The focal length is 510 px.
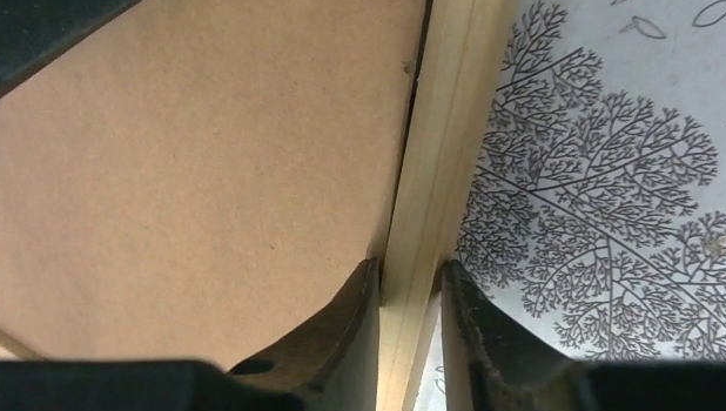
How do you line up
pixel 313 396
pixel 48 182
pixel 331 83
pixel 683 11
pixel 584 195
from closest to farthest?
pixel 313 396
pixel 683 11
pixel 584 195
pixel 331 83
pixel 48 182

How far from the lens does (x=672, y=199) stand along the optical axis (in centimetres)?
11.3

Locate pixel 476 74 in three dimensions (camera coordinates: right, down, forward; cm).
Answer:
(2.7, -3.1, 11.7)

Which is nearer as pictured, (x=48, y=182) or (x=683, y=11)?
(x=683, y=11)

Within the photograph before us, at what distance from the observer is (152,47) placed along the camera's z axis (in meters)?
0.172

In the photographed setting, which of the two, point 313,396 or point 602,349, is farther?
point 602,349

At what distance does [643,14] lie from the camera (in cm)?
10.3

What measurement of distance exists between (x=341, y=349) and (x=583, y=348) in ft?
0.285

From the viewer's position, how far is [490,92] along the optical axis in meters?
0.123

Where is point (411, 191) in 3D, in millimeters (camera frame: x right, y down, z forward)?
(13, -4, 134)

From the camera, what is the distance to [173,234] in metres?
0.203

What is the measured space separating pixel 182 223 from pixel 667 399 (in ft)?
0.621

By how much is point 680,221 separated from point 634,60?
40 millimetres

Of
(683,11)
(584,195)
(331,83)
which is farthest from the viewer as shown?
(331,83)

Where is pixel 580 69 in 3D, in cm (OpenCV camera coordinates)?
(5.1, -3.2, 11.3)

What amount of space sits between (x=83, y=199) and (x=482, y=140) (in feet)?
0.565

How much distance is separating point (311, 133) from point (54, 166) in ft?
0.428

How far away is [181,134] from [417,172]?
92 millimetres

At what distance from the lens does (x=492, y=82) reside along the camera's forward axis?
0.123 m

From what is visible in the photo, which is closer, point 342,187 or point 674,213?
point 674,213

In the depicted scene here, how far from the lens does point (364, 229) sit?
157 mm

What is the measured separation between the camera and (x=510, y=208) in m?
0.134

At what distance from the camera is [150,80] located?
178 millimetres
